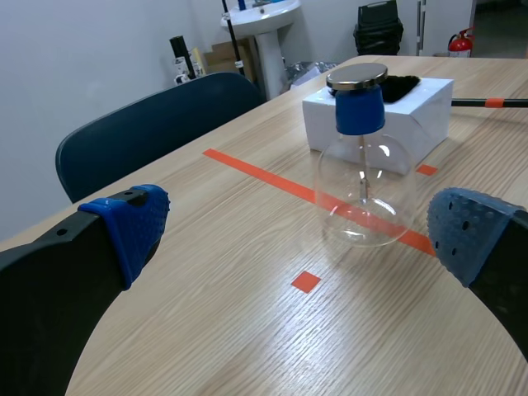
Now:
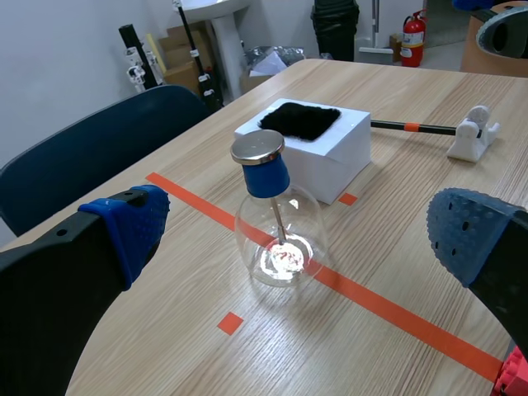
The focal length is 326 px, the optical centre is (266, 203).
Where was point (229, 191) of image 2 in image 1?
[293, 164]
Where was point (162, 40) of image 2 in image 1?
[207, 55]
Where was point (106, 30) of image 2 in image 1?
[159, 40]
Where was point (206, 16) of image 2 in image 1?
[252, 31]
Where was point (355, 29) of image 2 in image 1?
[398, 47]
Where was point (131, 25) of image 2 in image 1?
[181, 37]
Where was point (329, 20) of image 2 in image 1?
[372, 37]
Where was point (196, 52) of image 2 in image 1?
[241, 63]
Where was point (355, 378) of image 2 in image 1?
[466, 341]
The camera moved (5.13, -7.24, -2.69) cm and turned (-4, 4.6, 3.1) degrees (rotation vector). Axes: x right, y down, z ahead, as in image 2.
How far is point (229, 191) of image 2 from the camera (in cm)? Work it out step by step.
In image 1: (293, 164)
Lens distortion: small
Without the rotation = (293, 164) rotated by (4, -4.6, -3.1) degrees = (264, 140)
Parallax in y = 140 - 191 = -51 px
Pixels from centre = 140 - 203 = -63 px
Depth = (focal length * move down - pixels from centre * move ahead) / parallax = (326 * (-7.24) - (-63) * (-2.69)) / (-51) = (-2360.24 - 169.47) / (-51) = -2529.71 / (-51) = 49.6 cm
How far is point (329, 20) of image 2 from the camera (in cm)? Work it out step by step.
In image 1: (372, 37)
Lens distortion: small
Without the rotation = (372, 37) rotated by (4, -4.6, -3.1) degrees = (337, 6)
Parallax in y = 6 - 20 = -14 px
Pixels from centre = 6 - 203 = -197 px
Depth = (focal length * move down - pixels from centre * move ahead) / parallax = (326 * (-7.24) - (-197) * (-2.69)) / (-14) = (-2360.24 - 529.93) / (-14) = -2890.17 / (-14) = 206.4 cm
